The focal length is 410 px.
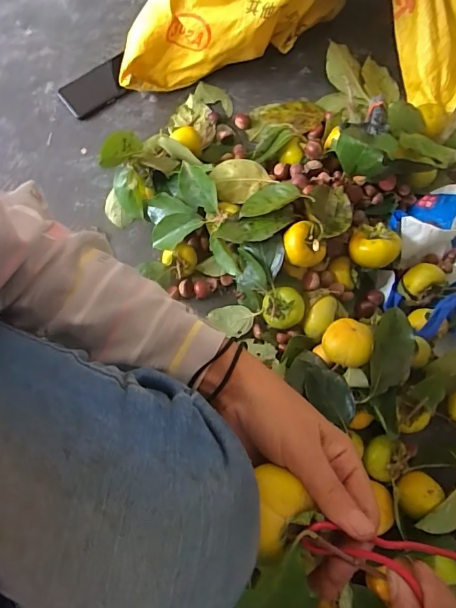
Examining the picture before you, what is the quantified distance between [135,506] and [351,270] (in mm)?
596

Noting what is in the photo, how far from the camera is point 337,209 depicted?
65.0 centimetres

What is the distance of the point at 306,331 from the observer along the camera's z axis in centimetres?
63.9

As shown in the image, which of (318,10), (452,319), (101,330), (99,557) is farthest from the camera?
(318,10)

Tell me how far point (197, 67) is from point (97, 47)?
23.8cm

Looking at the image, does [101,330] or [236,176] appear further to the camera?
[236,176]

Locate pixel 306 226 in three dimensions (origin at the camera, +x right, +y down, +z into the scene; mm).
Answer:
(113, -111, 621)

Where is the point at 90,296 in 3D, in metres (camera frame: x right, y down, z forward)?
(-0.101, -0.005, 0.294)

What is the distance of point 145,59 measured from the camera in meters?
0.762

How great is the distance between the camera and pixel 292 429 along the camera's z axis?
0.254 metres

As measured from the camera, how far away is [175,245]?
67.0 centimetres

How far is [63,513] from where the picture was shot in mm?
134

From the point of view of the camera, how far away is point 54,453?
5.83 inches

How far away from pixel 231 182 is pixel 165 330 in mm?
418

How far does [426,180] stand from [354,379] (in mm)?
412

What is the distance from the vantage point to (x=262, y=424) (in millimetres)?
261

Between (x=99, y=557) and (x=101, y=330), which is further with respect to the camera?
(x=101, y=330)

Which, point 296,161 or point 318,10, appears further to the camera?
point 318,10

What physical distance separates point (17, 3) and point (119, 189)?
21.65 inches

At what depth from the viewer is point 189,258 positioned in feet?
2.200

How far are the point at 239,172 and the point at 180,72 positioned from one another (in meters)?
0.274

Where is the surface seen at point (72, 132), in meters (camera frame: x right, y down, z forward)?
(-0.297, -0.323, 0.782)

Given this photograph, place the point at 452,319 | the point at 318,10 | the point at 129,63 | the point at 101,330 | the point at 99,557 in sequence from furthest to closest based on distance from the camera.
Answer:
the point at 318,10
the point at 129,63
the point at 452,319
the point at 101,330
the point at 99,557
